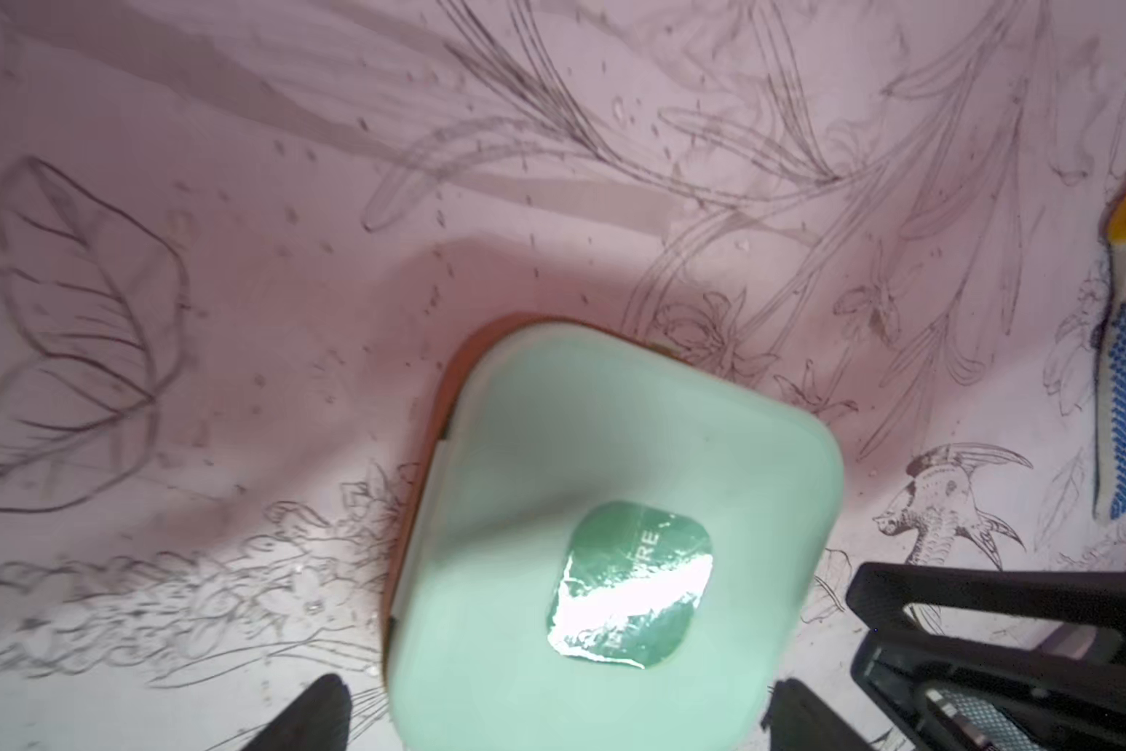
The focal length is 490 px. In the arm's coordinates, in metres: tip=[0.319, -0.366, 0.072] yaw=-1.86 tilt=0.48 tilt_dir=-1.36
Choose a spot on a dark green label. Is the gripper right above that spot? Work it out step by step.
Dark green label: at (637, 572)
Going straight down, the gripper lands at: (521, 632)
Offset right in the image ≈ 0.029 m
Offset up in the image ≈ 0.011 m
Image right, in the arm's axes = (cos(yaw), sin(yaw)) = (cos(-1.86), sin(-1.86)) = (-0.285, -0.958)
Image up, in the arm's axes = (-sin(yaw), cos(yaw)) = (0.958, -0.285)
Move = offset right * image right + offset up * image up = 0.029 * (-0.285, -0.958) + 0.011 * (0.958, -0.285) = (0.002, -0.031) m
New position = tip + move = (0.319, -0.366) + (0.002, -0.031) = (0.321, -0.397) m
Length of the move = sqrt(0.002^2 + (-0.031)^2) = 0.031 m
Lined up (within 0.02 m)? 0.031 >= 0.02, so no
